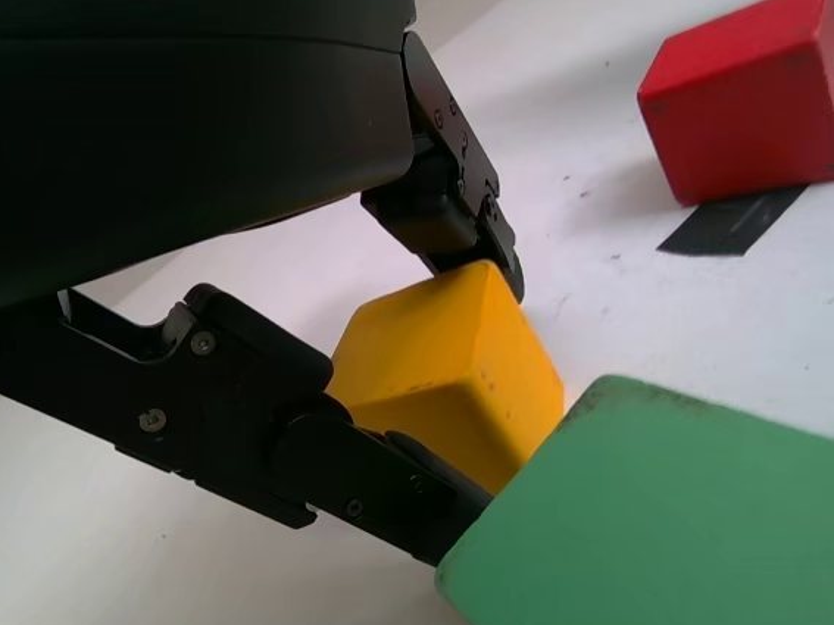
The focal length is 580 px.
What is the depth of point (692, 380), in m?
0.152
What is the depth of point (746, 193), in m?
0.189
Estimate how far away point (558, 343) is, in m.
0.188
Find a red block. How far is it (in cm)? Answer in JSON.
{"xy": [746, 91], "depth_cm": 16.6}
